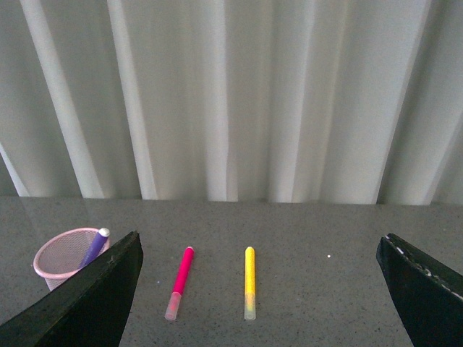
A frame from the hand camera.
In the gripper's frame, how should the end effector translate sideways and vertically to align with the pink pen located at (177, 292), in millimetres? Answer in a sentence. Move 89 millimetres to the left and 290 millimetres down.
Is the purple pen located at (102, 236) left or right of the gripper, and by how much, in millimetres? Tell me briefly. Looks like 177 millimetres to the left.
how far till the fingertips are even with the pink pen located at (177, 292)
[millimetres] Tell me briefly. Something like 206 millimetres.
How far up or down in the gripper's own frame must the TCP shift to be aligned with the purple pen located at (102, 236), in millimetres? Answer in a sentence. You'd move 184 millimetres down.
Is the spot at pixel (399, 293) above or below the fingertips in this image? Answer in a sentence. In the image, the spot at pixel (399, 293) is below the fingertips.
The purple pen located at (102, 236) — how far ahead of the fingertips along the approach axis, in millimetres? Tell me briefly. Something like 207 millimetres.
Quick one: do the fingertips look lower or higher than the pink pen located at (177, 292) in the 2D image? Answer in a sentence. The fingertips are higher in the 2D image.
